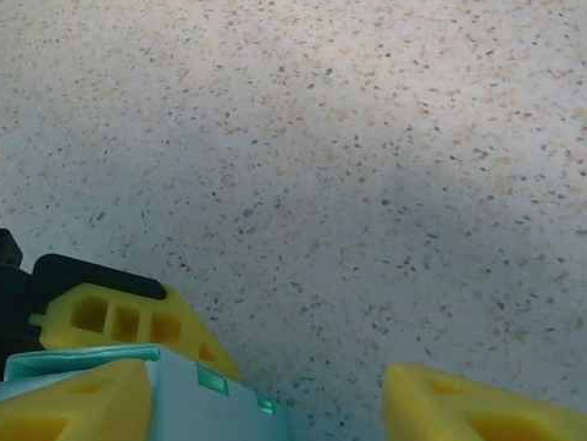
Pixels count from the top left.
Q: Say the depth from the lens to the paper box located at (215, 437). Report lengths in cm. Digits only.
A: 11.8
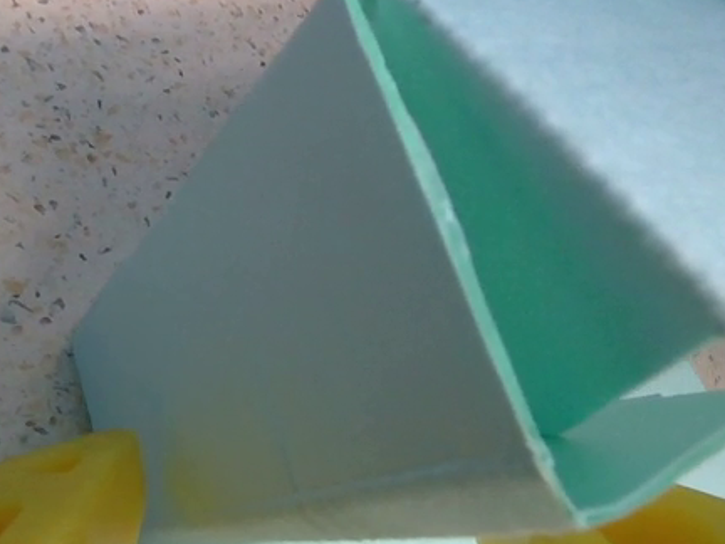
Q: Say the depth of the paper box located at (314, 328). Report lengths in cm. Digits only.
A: 6.1
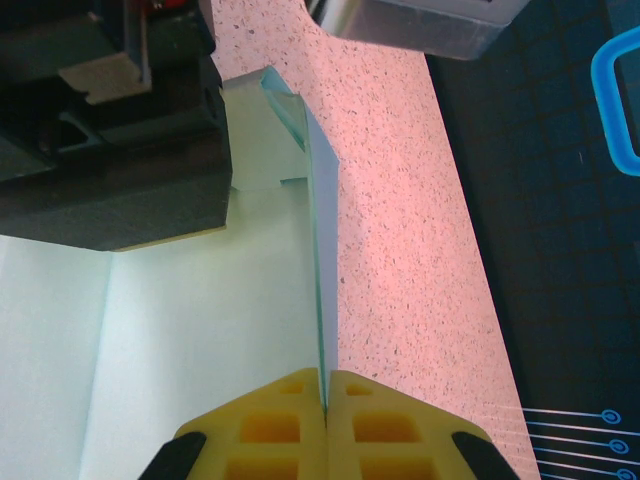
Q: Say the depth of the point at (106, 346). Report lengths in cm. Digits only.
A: 15.6
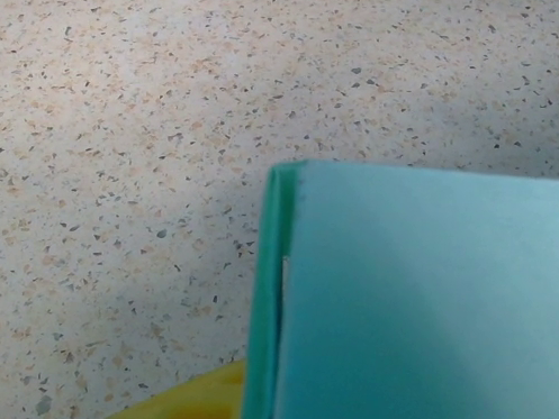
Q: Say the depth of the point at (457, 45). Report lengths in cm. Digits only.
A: 20.2
